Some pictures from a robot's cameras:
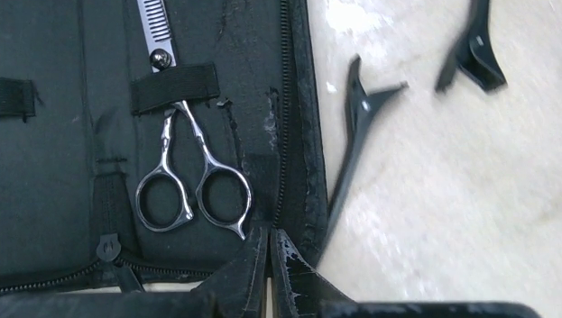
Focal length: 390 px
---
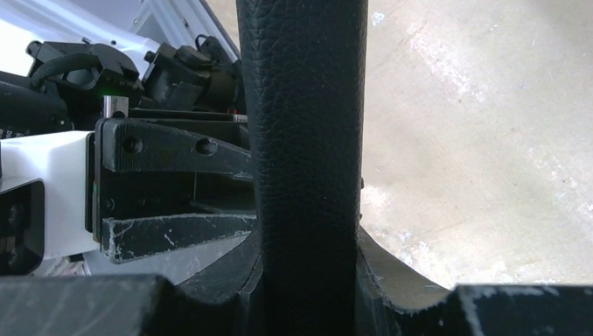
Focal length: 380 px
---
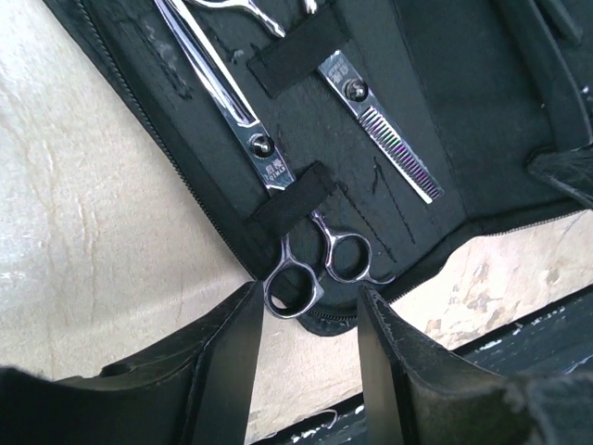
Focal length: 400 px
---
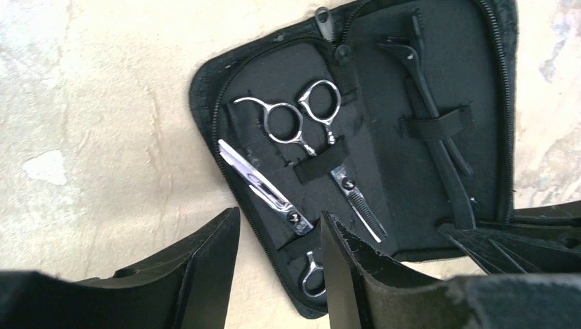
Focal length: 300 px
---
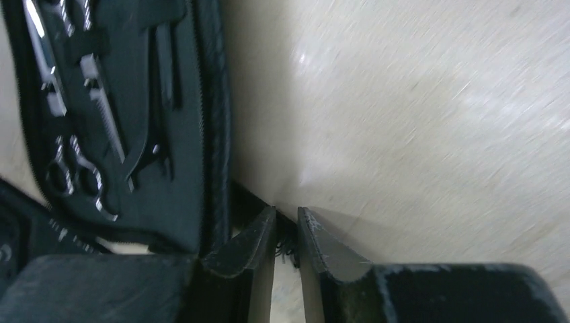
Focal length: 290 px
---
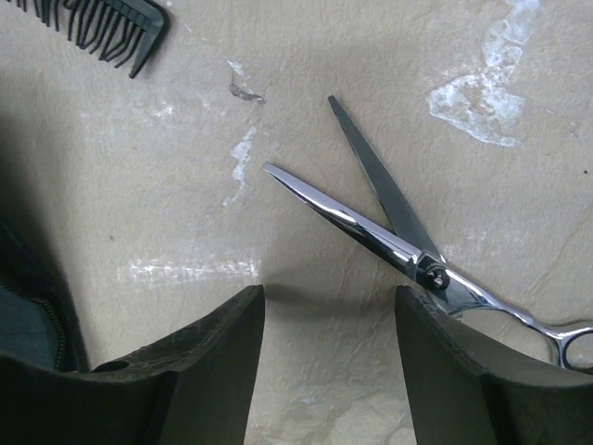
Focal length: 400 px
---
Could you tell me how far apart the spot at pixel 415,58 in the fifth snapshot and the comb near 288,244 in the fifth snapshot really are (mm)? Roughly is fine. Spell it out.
One hundred eight millimetres.
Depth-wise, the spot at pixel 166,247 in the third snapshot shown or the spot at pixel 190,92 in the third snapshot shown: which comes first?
The spot at pixel 190,92 in the third snapshot shown.
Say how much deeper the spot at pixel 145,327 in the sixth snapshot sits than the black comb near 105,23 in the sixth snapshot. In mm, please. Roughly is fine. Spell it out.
Thirty-four millimetres.
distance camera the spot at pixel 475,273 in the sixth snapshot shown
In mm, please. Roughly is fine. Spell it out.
One hundred forty-two millimetres.
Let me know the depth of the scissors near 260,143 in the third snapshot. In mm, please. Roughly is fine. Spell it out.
One hundred fifty-four millimetres.
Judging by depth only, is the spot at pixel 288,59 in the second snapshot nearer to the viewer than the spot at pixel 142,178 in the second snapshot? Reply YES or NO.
YES.
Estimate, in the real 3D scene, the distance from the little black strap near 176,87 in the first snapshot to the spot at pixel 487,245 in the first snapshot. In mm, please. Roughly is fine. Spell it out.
One hundred fifty-two millimetres.
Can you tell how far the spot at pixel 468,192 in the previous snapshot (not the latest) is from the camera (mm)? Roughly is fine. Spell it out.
One hundred twenty-two millimetres.
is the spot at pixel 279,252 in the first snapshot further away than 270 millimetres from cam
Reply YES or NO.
NO.
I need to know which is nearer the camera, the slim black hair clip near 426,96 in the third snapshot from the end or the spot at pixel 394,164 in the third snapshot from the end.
The slim black hair clip near 426,96 in the third snapshot from the end.
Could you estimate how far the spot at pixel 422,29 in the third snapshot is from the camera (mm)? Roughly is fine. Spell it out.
One hundred fifty-eight millimetres.
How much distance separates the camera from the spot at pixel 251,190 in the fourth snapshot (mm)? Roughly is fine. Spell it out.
One hundred eighty-six millimetres.
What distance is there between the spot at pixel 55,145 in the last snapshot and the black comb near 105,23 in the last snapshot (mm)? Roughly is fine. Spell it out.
Forty-seven millimetres.
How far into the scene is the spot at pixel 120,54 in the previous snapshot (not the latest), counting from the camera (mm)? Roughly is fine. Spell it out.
One hundred seventy-two millimetres.
